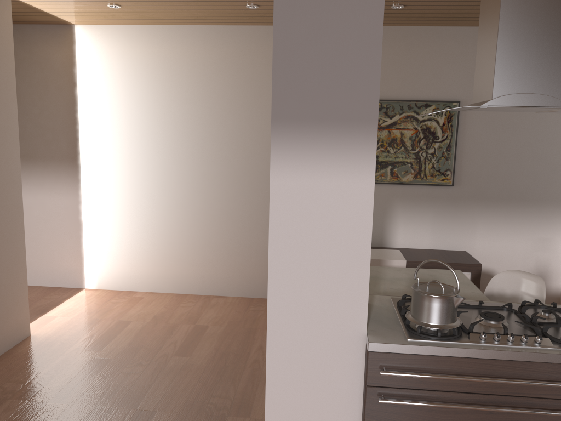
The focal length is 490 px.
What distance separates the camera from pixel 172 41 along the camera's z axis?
186 inches

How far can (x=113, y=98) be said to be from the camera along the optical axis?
4.86m

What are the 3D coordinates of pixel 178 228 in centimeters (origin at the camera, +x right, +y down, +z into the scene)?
(-105, 18, 501)

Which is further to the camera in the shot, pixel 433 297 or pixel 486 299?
pixel 486 299

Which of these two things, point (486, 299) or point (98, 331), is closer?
point (486, 299)

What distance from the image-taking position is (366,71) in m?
1.78

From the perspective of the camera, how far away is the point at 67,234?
16.8 feet

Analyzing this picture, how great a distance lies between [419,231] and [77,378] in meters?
3.26

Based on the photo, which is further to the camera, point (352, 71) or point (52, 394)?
point (52, 394)

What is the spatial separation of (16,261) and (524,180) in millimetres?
4504

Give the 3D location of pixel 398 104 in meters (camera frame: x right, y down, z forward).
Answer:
(1.12, -1.00, 4.61)

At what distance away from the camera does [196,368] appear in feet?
11.5

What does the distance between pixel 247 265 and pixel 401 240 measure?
1571mm

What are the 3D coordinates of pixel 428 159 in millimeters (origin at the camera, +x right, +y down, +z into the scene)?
(1420, -491, 4655)

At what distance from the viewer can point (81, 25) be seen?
4.78 metres

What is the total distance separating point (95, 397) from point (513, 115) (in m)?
4.20

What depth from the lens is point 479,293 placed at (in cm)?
295

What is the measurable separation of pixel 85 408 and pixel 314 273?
76.6 inches

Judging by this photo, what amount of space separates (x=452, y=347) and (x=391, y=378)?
0.85 ft

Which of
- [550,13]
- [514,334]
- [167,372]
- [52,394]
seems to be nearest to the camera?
[550,13]

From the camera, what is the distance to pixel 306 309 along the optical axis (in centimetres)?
194

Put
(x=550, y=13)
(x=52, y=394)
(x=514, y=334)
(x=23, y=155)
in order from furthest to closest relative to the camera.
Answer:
(x=23, y=155) → (x=52, y=394) → (x=514, y=334) → (x=550, y=13)

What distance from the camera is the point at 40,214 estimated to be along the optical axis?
5.12m
